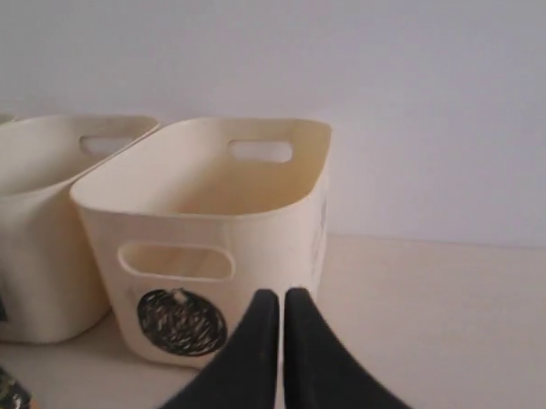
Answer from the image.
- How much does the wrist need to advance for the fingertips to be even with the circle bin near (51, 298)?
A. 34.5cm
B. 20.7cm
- B
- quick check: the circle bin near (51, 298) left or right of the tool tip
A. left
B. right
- A
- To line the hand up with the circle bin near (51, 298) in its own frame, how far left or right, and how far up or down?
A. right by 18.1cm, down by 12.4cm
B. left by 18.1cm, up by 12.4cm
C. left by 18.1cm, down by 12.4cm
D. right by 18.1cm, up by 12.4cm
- C
